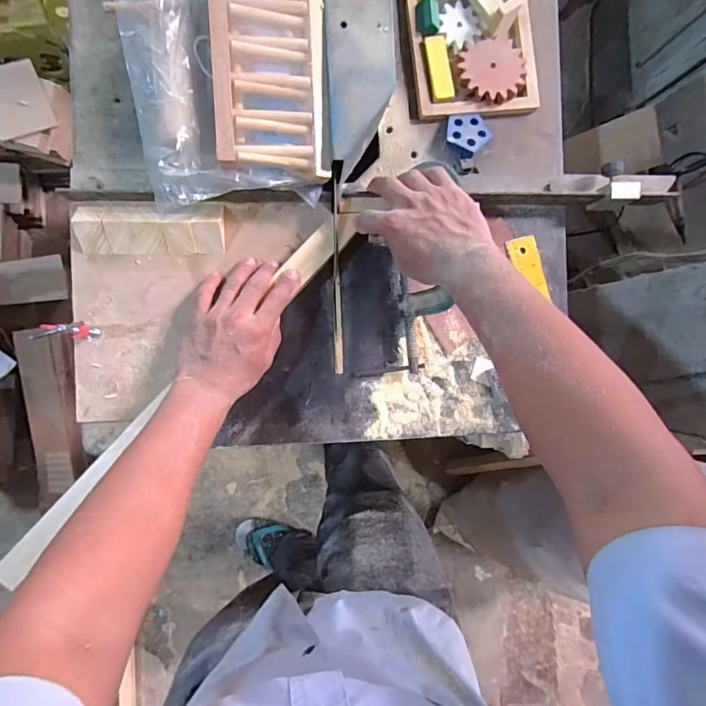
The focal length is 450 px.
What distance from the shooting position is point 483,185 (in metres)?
0.579

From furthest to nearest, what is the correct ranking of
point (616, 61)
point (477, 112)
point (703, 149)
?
1. point (616, 61)
2. point (703, 149)
3. point (477, 112)

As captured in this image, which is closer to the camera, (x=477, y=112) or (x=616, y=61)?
(x=477, y=112)

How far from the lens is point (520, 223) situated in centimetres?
59.0

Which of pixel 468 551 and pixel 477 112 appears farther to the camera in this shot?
pixel 468 551

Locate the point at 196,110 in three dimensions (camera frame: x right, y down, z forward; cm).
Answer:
(-16.2, -25.0, 46.8)

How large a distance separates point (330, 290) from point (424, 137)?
230 mm

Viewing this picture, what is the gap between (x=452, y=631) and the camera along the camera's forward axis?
0.508 metres

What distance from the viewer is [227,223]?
1.778ft

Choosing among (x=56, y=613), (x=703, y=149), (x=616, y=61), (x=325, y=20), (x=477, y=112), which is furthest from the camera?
(x=616, y=61)

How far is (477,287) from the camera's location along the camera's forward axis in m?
0.399

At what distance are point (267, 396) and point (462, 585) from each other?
1.108 meters

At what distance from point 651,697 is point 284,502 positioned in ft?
3.872

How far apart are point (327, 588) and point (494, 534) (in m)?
0.797

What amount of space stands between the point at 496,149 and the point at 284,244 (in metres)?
0.300

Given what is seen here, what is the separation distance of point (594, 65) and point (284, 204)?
4.768 ft

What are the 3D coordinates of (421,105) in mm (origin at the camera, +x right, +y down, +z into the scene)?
(85, -306, 561)

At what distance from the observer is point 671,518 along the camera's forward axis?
0.250 m

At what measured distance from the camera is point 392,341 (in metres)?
0.568

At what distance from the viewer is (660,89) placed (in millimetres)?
1329

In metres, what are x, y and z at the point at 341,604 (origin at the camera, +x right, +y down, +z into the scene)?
(-0.013, 0.282, 0.507)

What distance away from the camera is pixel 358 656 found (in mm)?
429
